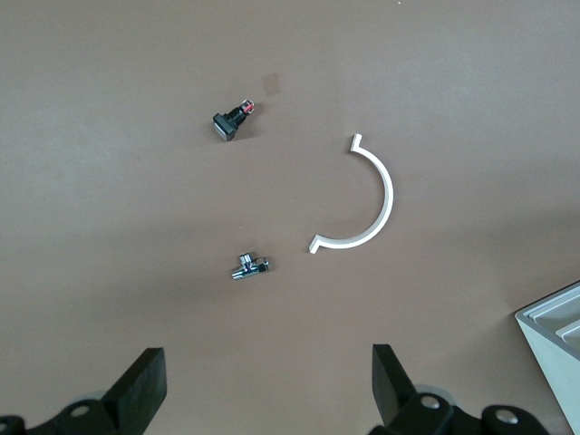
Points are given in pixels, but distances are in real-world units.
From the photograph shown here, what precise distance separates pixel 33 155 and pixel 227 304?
1.257 feet

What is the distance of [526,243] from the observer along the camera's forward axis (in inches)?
22.21

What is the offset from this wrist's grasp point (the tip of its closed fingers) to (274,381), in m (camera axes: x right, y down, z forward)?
(-0.023, 0.219, 0.450)

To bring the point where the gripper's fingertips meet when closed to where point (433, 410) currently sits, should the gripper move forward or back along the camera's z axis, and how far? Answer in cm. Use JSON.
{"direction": "back", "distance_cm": 6.4}

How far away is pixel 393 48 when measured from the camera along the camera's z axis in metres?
0.509

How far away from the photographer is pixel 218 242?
56.5 centimetres

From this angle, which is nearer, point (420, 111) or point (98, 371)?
point (420, 111)

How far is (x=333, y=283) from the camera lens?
578mm

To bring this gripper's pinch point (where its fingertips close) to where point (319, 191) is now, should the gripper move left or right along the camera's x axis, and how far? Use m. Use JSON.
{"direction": "right", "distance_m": 0.052}

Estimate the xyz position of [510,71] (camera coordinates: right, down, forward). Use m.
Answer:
(0.322, -0.222, 0.514)

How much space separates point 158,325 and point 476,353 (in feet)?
1.800

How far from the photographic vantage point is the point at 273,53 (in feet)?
1.674

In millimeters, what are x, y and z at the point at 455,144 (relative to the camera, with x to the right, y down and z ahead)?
(249, -118, 535)

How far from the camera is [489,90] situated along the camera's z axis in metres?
0.519

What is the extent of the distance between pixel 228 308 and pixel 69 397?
1.096 ft

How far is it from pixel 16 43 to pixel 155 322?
470mm

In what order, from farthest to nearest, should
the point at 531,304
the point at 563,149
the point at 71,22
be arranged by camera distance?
the point at 531,304, the point at 563,149, the point at 71,22

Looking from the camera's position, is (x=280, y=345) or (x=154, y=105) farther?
(x=280, y=345)

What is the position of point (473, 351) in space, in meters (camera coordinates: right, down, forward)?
(0.312, 0.224, 0.602)

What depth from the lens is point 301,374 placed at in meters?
0.611

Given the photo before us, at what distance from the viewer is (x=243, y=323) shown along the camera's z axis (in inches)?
23.34

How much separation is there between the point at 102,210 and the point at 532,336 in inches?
28.30

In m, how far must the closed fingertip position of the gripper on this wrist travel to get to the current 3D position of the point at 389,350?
0.054

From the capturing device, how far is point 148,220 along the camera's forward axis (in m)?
0.559

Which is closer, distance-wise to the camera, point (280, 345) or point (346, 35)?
point (346, 35)

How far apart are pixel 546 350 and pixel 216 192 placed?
566mm

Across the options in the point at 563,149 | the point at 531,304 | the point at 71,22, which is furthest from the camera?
the point at 531,304
